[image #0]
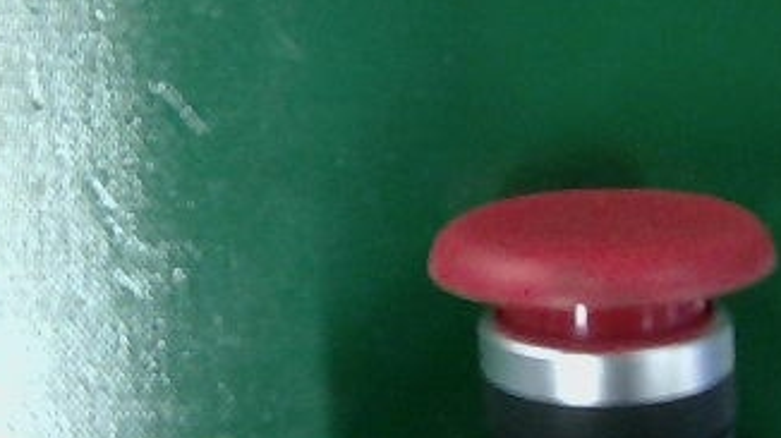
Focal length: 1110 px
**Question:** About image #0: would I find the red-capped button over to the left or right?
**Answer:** right

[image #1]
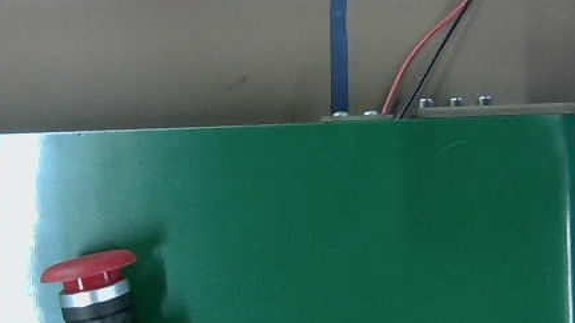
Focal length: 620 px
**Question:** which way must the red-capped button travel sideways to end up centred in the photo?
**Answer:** right

